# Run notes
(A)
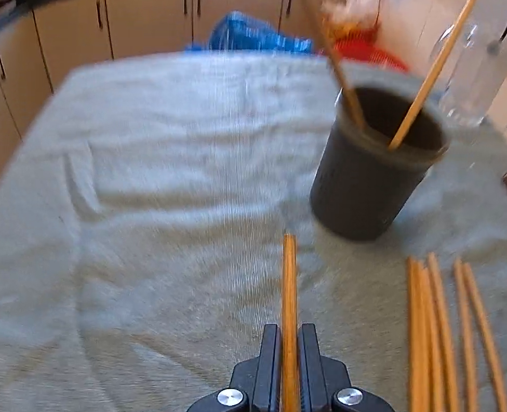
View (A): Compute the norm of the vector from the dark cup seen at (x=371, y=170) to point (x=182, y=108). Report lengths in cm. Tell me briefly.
roughly 24.6 centimetres
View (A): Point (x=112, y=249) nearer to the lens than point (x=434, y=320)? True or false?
False.
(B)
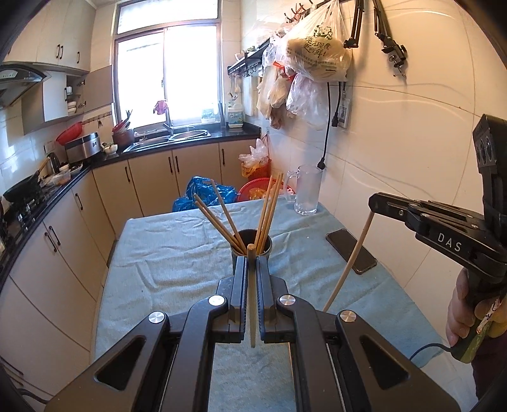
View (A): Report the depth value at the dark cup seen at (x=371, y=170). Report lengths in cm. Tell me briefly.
It's about 19.4 centimetres away.
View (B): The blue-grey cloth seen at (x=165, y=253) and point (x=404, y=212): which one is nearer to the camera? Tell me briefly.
Point (x=404, y=212) is closest.
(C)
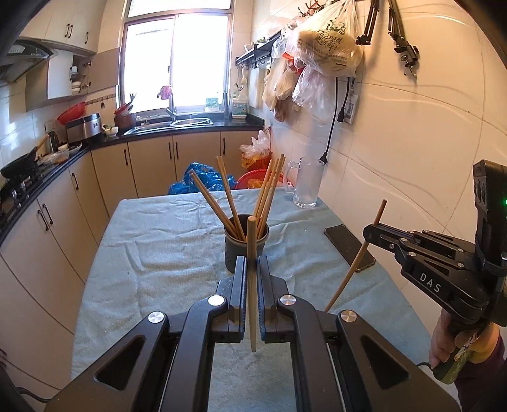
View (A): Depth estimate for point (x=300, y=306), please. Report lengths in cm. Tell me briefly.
Around 21.0 centimetres.
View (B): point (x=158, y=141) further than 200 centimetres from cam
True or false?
False.
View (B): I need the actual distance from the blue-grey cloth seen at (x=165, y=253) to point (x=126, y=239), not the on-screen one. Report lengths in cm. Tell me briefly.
16.7 centimetres or so.
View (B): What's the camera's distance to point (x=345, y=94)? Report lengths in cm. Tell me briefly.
Around 57.4 centimetres.
